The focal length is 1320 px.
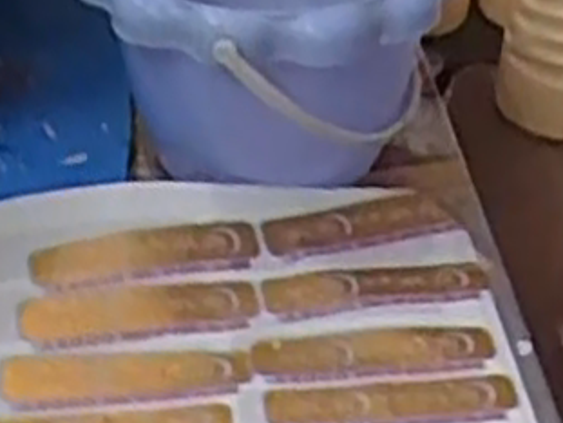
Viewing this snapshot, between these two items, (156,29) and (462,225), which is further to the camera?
(462,225)

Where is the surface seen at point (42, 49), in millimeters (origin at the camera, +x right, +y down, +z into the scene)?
(-119, -81, 660)

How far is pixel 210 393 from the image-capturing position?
487mm

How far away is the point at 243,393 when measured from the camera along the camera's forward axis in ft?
1.600

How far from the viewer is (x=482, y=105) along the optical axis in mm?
1213

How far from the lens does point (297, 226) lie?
21.56 inches

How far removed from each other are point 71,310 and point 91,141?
115 millimetres

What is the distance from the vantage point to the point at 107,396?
48.5cm

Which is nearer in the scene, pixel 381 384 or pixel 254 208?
pixel 381 384

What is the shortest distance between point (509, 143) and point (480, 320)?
0.628 metres

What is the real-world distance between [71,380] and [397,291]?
134mm

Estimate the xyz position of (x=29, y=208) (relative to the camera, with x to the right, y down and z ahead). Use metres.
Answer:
(-0.102, -0.001, 0.536)

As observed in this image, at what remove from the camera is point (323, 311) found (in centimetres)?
52.2

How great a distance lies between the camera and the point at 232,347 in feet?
1.654

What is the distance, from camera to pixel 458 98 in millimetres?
1193

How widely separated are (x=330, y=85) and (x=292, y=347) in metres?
0.101

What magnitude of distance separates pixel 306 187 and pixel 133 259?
0.282ft

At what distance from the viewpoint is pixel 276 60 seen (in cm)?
48.6

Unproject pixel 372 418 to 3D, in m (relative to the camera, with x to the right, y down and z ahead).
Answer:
(0.033, 0.075, 0.479)

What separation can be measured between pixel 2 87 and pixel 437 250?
22.8 cm
